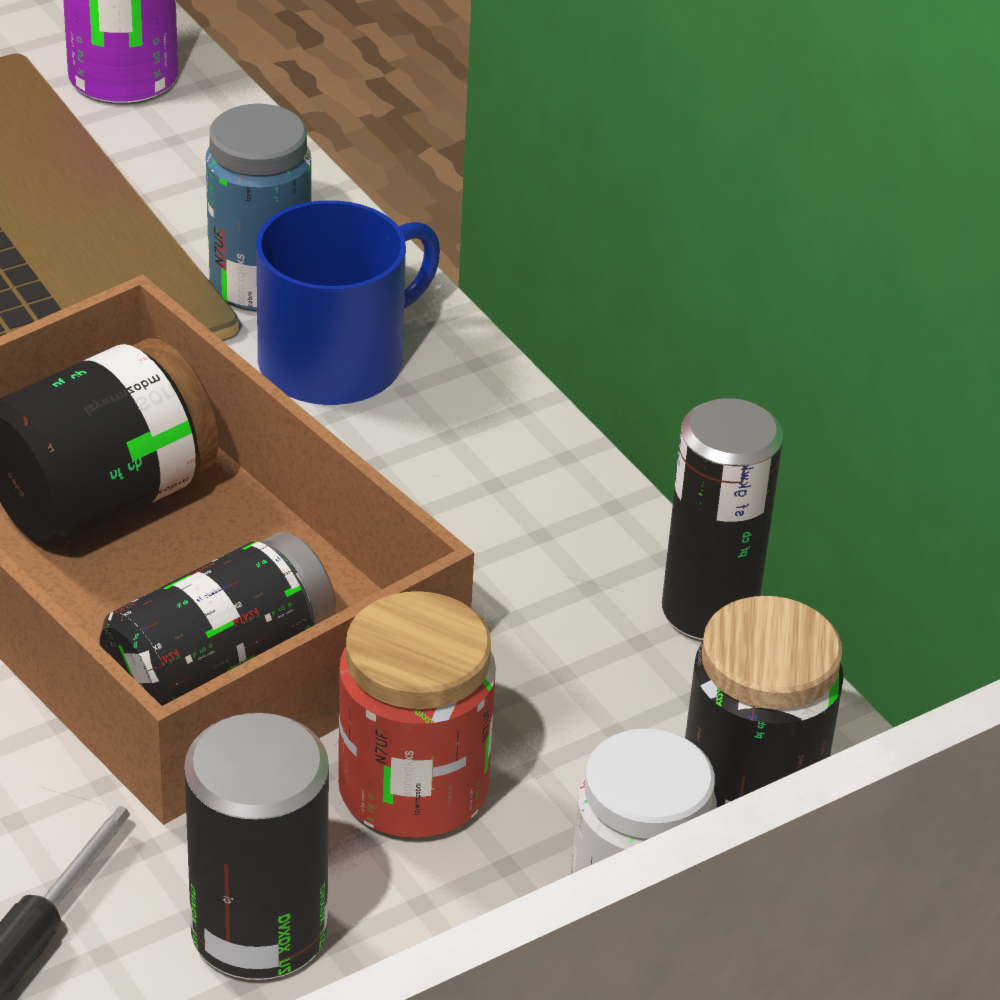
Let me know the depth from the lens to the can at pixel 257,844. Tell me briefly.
Roughly 1.31 m from the viewpoint.
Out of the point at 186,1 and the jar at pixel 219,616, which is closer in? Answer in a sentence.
That's the jar at pixel 219,616.
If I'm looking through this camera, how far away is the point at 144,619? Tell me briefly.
Looks like 1.47 m.
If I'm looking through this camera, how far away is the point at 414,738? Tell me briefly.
1.40 m, roughly.
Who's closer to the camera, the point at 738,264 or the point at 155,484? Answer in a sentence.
The point at 155,484 is the nearer one.
